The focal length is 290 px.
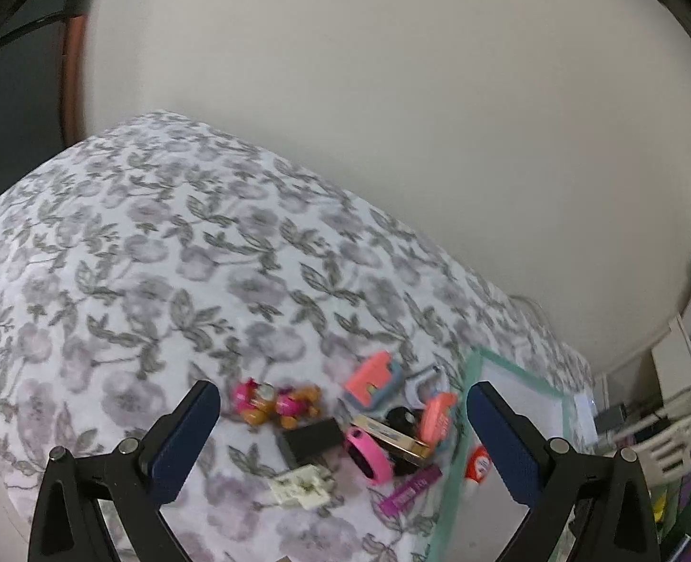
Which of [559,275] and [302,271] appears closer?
[302,271]

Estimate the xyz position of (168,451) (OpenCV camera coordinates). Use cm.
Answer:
(-5.1, 4.8, 6.2)

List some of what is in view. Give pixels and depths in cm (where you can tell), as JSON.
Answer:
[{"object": "purple packet", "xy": [412, 489], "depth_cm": 23.7}, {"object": "tray", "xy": [457, 473], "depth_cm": 25.4}, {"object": "pink band", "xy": [367, 456]}, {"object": "black block", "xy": [312, 442], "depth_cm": 21.5}]

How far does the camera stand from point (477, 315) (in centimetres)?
45.2

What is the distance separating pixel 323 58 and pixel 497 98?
1.026 ft

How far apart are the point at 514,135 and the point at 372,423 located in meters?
0.48

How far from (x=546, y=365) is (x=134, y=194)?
78.1 centimetres

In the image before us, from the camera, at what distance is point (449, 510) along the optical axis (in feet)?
0.77

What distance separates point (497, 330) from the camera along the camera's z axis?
17.66 inches

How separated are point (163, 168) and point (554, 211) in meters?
0.71

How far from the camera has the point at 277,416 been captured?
255mm

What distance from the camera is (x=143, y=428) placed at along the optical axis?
196 mm

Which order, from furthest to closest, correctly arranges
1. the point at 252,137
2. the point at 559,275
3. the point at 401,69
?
the point at 252,137 → the point at 559,275 → the point at 401,69

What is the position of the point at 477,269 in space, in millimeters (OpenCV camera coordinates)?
(271, -27, 557)

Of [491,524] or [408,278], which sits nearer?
[491,524]

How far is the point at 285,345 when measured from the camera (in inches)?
12.13

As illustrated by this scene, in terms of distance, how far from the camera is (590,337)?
51.1 cm

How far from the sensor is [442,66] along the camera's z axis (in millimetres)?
367
